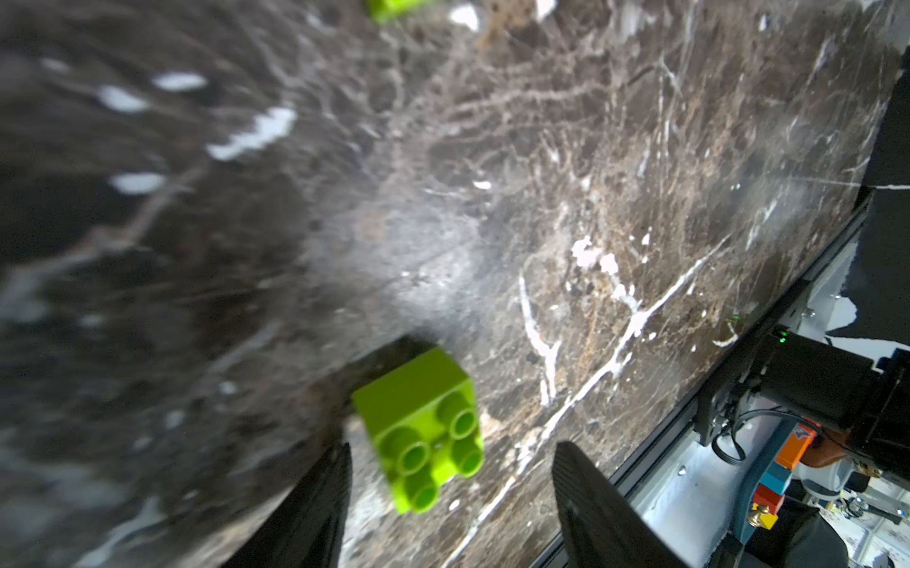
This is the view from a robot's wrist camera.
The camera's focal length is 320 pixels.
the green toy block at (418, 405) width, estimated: 2.9 cm
